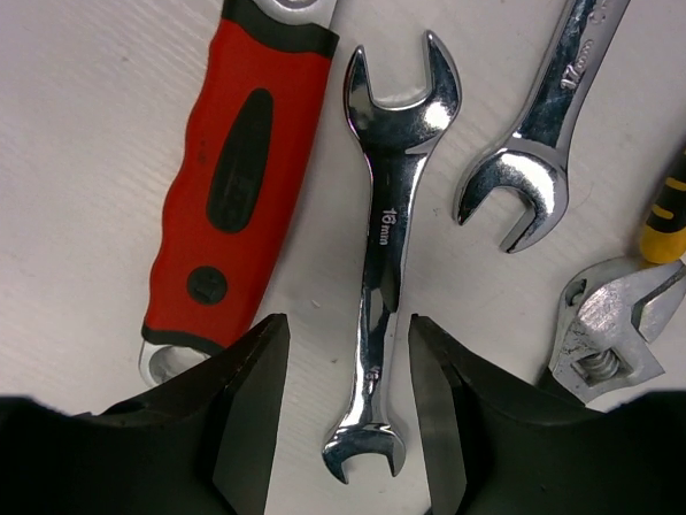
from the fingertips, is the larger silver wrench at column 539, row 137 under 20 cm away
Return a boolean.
True
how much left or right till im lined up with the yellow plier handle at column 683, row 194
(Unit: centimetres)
Right: 10 cm.
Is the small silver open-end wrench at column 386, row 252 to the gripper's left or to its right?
Right.
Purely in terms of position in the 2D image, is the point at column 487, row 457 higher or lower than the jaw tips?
Lower.
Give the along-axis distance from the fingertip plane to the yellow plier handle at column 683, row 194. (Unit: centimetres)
2 cm.
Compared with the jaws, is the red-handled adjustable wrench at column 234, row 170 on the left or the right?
Left.
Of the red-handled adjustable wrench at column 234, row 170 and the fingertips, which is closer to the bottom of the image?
The fingertips.
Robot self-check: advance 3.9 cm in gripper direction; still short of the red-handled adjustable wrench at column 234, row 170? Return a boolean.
False
